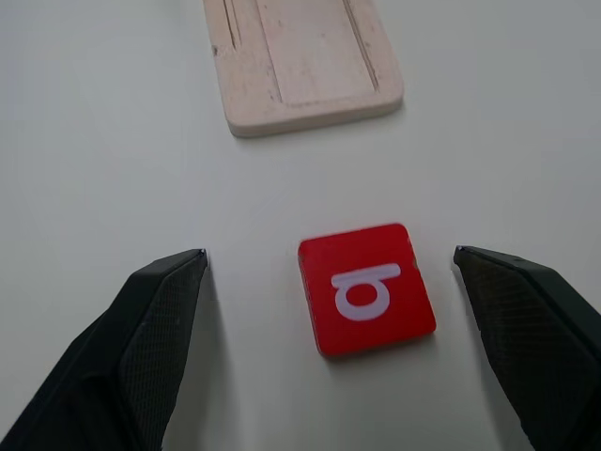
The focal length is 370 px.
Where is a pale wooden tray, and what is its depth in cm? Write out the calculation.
Position in the image: (301, 63)
Edge pixels: (217, 70), (389, 44)
Size in the image = sqrt((389 - 217)**2 + (70 - 44)**2) = 174 px
True size ~ 6.3 cm
Distance = focal length * true size / size in the image = 370 * 6.3 / 174 = 13.4 cm
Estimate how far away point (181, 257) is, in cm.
8.9
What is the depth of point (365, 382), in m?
0.10
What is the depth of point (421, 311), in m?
0.10
